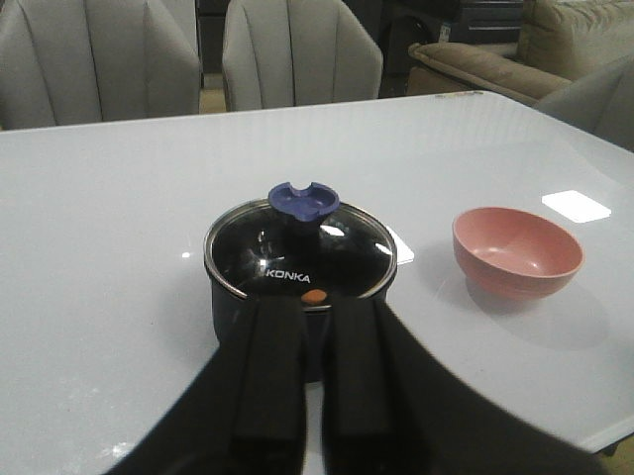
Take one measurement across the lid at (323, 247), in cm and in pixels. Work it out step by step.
Actual size ≈ 17.1 cm
Edge pixels: (210, 229), (396, 259)
Size in pixels = sqrt((396 - 210)^2 + (259 - 229)^2) = 188 px
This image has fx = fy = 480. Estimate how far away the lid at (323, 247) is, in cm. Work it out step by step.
Depth = focal length * actual size / size in pixels = 480 * 17.1 / 188 = 43.7 cm
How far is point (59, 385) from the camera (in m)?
0.402
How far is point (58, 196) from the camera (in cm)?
65.1
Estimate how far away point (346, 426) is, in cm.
7.9
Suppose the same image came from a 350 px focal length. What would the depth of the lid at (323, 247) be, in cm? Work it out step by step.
Depth = focal length * actual size / size in pixels = 350 * 17.1 / 188 = 31.8 cm
